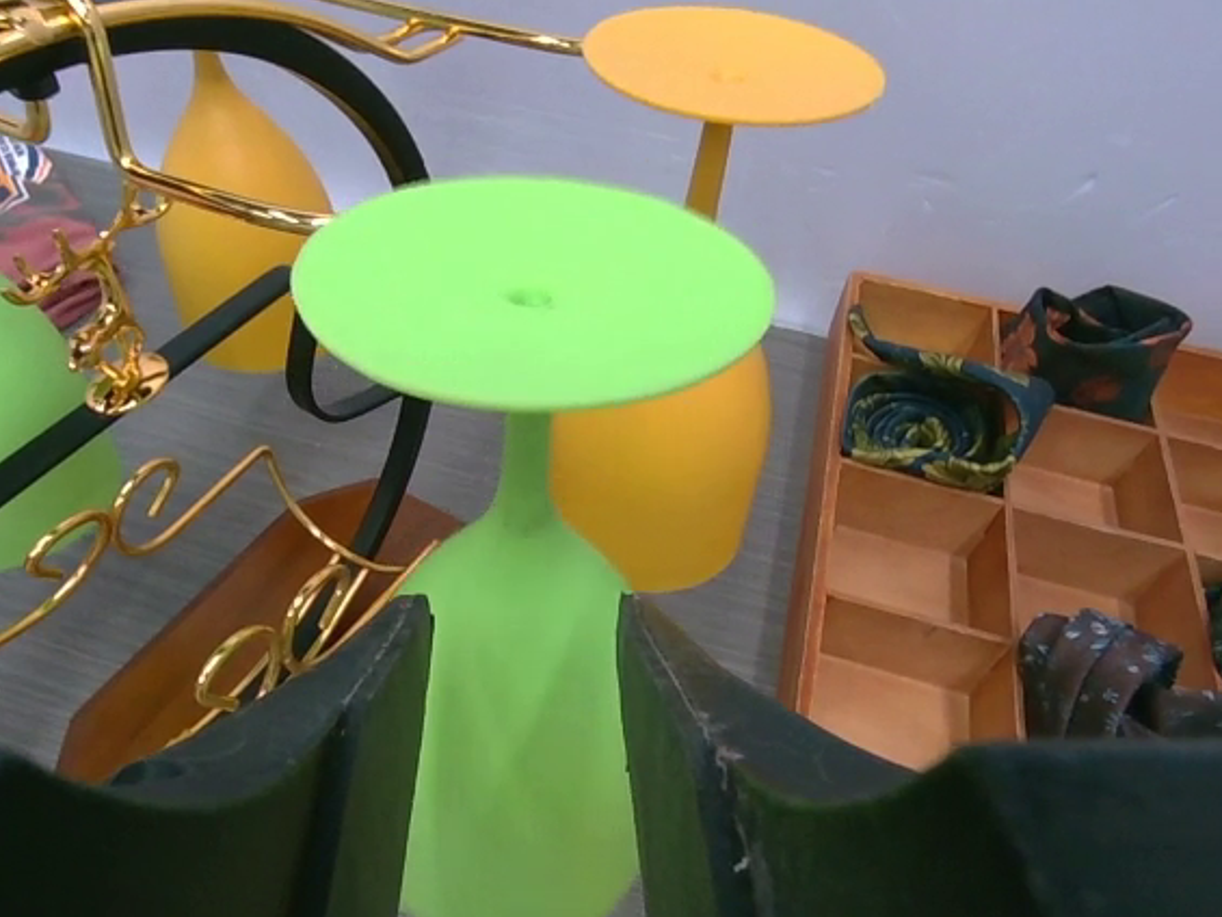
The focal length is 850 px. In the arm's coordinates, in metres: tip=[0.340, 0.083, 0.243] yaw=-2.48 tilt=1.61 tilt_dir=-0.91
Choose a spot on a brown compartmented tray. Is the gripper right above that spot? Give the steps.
Brown compartmented tray: at (922, 578)
Where the gripper would land: (521, 615)
Offset right in the image ~ 0.216 m
Offset up in the image ~ 0.181 m
Image right, in the arm's axes = (cos(yaw), sin(yaw)) = (cos(-2.48), sin(-2.48)) = (-0.789, -0.614)
Image up, in the arm's axes = (-sin(yaw), cos(yaw)) = (0.614, -0.789)
Move = offset right * image right + offset up * image up = 0.216 * (-0.789, -0.614) + 0.181 * (0.614, -0.789) = (-0.059, -0.275) m
Goal = tip + move = (0.340, 0.083) + (-0.059, -0.275) = (0.281, -0.192) m
Distance to move = sqrt((-0.059)**2 + (-0.275)**2) = 0.281 m
Lined up (within 0.02 m)? 0.281 >= 0.02, so no
